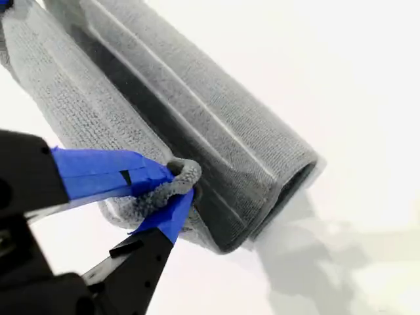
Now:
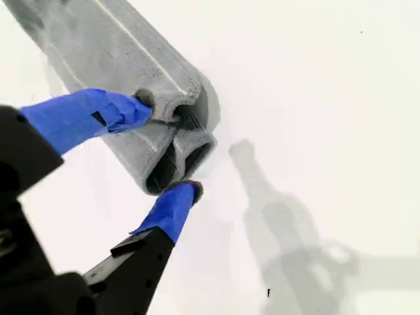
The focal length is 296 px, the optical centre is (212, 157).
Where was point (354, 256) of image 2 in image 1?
out of view
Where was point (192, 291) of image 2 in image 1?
out of view
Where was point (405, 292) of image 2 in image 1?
out of view
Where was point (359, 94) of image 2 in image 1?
out of view
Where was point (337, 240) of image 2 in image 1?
out of view
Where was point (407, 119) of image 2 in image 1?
out of view
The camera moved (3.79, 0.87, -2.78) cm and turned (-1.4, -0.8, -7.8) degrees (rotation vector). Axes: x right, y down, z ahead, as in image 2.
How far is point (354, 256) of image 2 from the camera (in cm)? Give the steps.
Match in image 1: out of view, so can't triangulate
Estimated depth ≈ 16.0 cm
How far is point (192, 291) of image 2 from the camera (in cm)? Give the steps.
Match in image 1: out of view, so can't triangulate
Estimated depth ≈ 23.6 cm
